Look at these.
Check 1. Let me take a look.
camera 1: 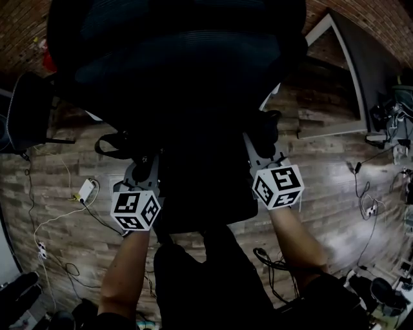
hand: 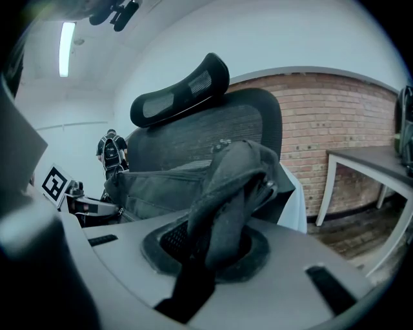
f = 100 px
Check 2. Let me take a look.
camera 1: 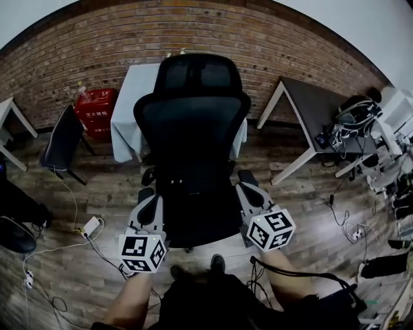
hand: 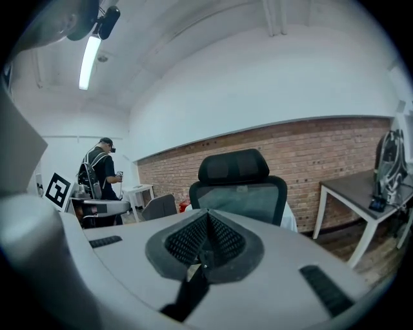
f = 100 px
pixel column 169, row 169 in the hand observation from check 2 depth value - 1704 mm
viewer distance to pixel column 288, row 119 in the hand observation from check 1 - 587 mm
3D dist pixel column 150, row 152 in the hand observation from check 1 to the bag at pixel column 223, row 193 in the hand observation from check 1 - 305 mm
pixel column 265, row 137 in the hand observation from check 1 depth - 163 mm
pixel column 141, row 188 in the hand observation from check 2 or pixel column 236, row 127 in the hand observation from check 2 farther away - pixel column 141, row 188 in the hand observation from check 2
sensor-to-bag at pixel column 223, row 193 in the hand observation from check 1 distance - 69 mm
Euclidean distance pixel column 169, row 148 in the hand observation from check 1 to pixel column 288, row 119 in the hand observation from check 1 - 869 mm
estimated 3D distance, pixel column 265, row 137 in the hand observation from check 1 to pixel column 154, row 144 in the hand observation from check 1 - 305 mm
